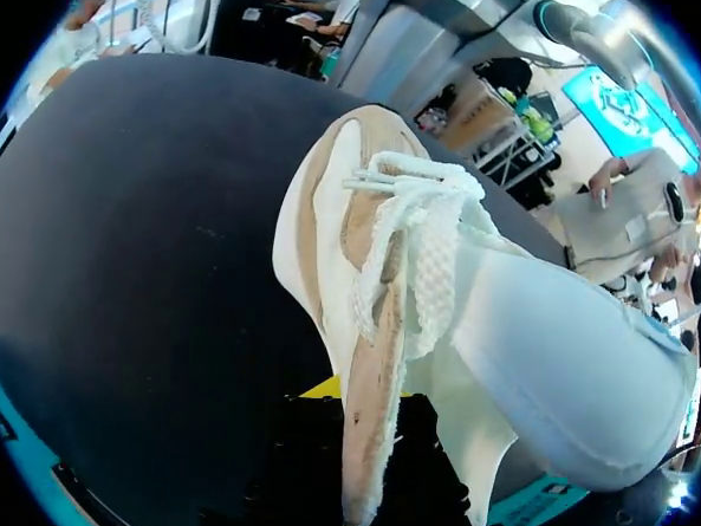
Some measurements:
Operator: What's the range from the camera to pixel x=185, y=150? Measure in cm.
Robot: about 22.7 cm
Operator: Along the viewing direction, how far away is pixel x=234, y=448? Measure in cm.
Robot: about 14.8 cm
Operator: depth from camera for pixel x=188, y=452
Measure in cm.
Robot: about 12.9 cm
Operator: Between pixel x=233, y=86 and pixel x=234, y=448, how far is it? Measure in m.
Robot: about 0.465 m
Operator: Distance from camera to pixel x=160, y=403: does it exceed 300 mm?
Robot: no
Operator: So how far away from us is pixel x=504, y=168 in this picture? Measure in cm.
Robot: about 171.9 cm
